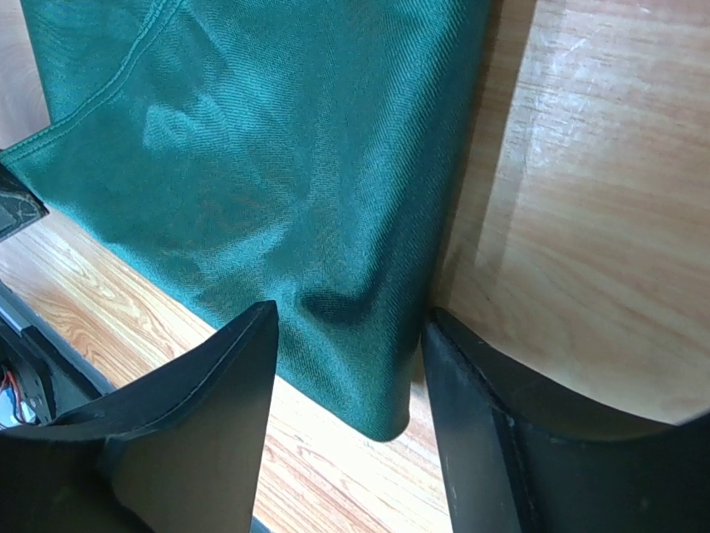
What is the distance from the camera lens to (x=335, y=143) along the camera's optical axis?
0.146 meters

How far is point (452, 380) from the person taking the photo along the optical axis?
0.368 feet

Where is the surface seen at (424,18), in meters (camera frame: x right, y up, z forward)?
(0.015, 0.054, 0.115)

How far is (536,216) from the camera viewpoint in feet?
0.400

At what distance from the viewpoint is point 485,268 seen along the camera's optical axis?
0.446ft

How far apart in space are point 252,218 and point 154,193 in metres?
0.055

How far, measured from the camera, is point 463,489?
0.104m

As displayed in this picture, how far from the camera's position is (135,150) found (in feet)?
0.688

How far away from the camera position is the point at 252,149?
17.0 cm

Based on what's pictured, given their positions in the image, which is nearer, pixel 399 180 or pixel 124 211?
pixel 399 180

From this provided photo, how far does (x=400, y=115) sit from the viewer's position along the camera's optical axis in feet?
0.414

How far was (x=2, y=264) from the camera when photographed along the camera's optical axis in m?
0.426

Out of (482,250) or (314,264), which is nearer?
(482,250)

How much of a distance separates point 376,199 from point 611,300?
0.060 metres

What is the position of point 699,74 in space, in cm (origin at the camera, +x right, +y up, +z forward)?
(6.1, 3.4, 9.3)

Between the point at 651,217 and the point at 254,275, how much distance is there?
122 millimetres

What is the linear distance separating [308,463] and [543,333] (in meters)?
0.132

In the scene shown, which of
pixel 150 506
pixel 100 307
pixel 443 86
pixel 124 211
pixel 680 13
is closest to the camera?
pixel 150 506

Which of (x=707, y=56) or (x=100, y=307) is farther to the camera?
(x=100, y=307)

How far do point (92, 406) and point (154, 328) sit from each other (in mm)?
211

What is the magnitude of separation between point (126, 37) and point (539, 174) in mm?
161

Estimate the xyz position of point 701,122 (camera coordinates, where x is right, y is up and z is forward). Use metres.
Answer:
(0.063, 0.026, 0.095)

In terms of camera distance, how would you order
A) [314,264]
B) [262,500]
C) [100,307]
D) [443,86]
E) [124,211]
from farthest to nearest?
[100,307] → [262,500] → [124,211] → [314,264] → [443,86]
